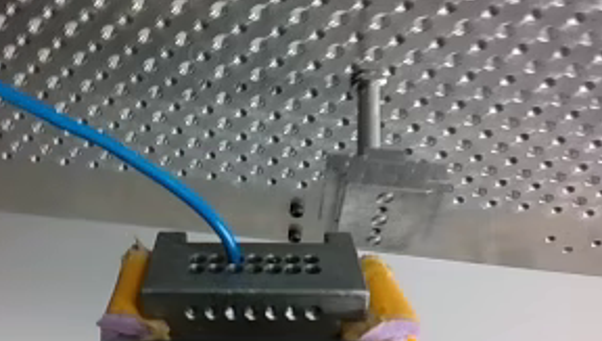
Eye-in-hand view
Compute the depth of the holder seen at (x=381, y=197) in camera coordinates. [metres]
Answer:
about 0.242 metres
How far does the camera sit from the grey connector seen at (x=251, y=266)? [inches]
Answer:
about 4.7 inches
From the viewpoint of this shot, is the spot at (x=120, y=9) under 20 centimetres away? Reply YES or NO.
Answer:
NO
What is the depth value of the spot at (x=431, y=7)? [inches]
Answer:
about 12.2 inches
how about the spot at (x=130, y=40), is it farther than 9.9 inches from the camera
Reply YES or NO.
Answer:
YES
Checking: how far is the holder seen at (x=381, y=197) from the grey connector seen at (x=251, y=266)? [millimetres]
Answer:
about 130 millimetres
